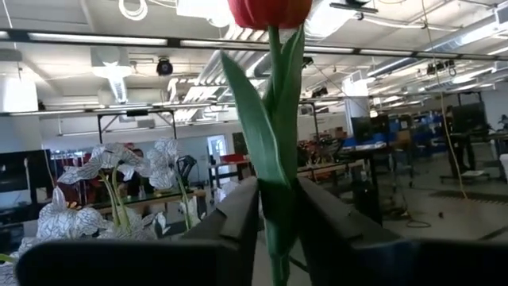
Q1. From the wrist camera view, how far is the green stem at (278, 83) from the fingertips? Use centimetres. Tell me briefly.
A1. The green stem at (278, 83) is located 4.6 centimetres from the end effector's fingertips.

